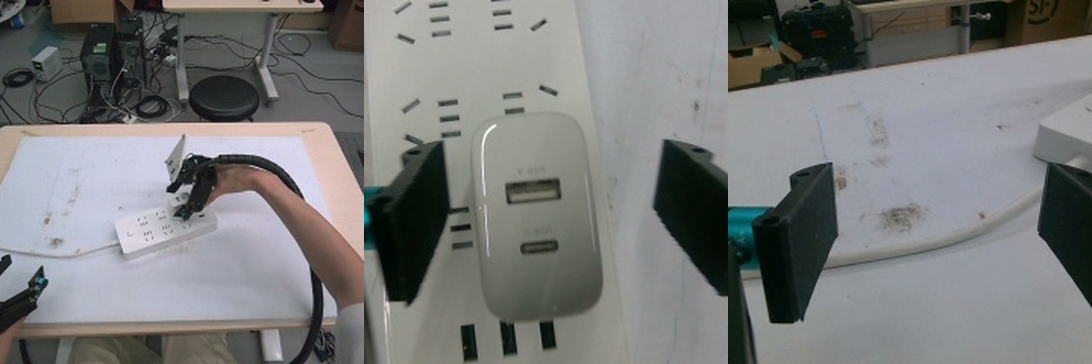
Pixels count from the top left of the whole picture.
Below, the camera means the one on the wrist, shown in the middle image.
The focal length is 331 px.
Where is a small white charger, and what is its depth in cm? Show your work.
Position in the image: (536, 216)
Endpoints: (520, 114), (548, 320)
Span in pixels = √((548 − 520)² + (320 − 114)²) = 208 px
Physical span ≈ 4.8 cm
Distance from the camera = focal length × physical span ÷ span in pixels = 331 × 4.8 ÷ 208 = 7.6 cm
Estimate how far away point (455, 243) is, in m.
0.121
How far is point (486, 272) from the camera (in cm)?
7.4
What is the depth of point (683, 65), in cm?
16.6
